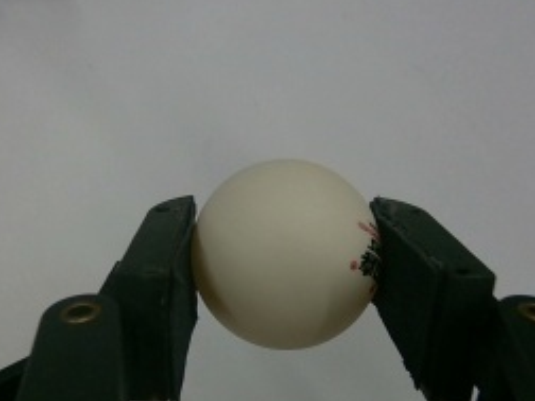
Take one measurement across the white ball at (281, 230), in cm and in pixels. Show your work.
True span ≈ 3.7 cm
Opposite edges: (268, 161), (305, 347)
Apparent span = sqrt((305 - 268)^2 + (347 - 161)^2) = 190 px
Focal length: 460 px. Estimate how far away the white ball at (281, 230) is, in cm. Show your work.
Distance from the camera = focal length * true span / apparent span = 460 * 3.7 / 190 = 9.0 cm
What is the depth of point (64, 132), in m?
0.225
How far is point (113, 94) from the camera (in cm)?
23.9
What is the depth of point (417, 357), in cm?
7.8
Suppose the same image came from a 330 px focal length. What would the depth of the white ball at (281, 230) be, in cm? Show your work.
Distance from the camera = focal length * true span / apparent span = 330 * 3.7 / 190 = 6.4 cm
